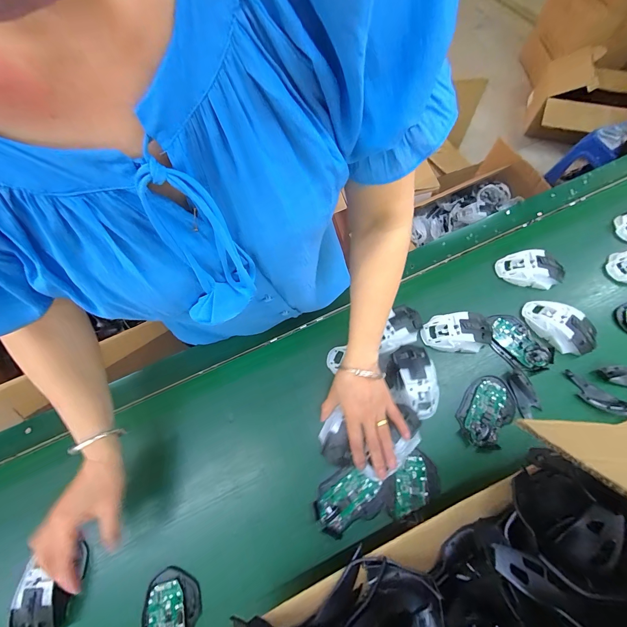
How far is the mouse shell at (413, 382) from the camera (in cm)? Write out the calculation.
Endpoints: (399, 347), (429, 418)
Physical span ≈ 12.5 cm
Span in the image = √((429 - 399)² + (418 - 347)²) = 77 px
Focal length ≈ 300 px
Distance from the camera = focal length · physical span / span in the image = 300 · 12.5 / 77 = 48.7 cm
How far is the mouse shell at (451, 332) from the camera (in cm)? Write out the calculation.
Endpoints: (420, 330), (491, 333)
Physical span ≈ 12.5 cm
Span in the image = √((491 - 420)² + (333 - 330)²) = 71 px
Distance from the camera = focal length · physical span / span in the image = 300 · 12.5 / 71 = 52.8 cm
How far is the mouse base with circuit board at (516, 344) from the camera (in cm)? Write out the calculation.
Endpoints: (488, 317), (547, 369)
Physical span ≈ 13.5 cm
Span in the image = √((547 - 488)² + (369 - 317)²) = 79 px
Distance from the camera = focal length · physical span / span in the image = 300 · 13.5 / 79 = 51.3 cm
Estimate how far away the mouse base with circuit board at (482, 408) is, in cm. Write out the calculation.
Endpoints: (486, 375), (486, 450)
Physical span ≈ 11.7 cm
Span in the image = 450 - 375 = 75 px
Distance from the camera = focal length · physical span / span in the image = 300 · 11.7 / 75 = 46.8 cm
